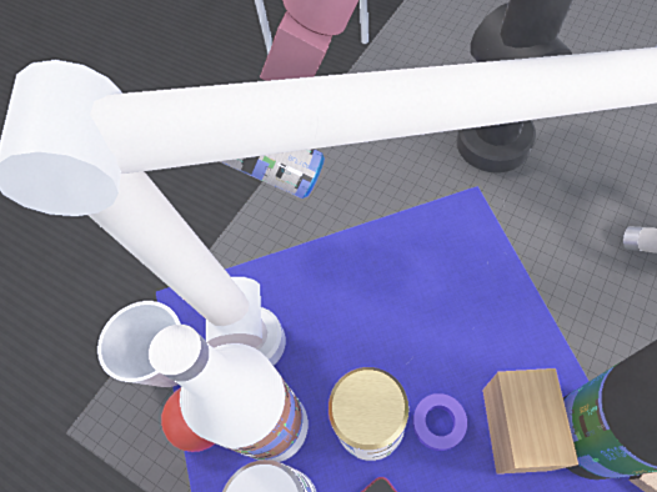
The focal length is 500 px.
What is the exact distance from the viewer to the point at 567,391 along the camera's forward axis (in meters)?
0.547

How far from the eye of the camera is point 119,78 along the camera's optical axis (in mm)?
2053

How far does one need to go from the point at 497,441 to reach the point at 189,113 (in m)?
0.431

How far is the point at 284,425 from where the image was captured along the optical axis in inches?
17.42

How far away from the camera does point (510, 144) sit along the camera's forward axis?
2.193 feet

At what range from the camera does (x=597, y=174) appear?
2.212 ft

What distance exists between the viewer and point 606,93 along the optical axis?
1.147 ft

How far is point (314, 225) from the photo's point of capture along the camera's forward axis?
679mm

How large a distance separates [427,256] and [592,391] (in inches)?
10.49

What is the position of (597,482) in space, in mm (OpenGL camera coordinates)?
(278, -244, -502)

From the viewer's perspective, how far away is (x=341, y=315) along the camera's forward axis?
0.615 metres

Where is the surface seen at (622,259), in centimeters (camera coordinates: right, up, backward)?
(37.1, -1.7, -61.3)

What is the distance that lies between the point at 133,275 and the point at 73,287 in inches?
7.37

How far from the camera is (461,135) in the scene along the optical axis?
686mm

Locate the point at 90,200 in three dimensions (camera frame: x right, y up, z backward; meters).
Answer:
(-0.126, 0.024, -0.275)

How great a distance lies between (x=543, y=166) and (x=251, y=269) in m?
0.426
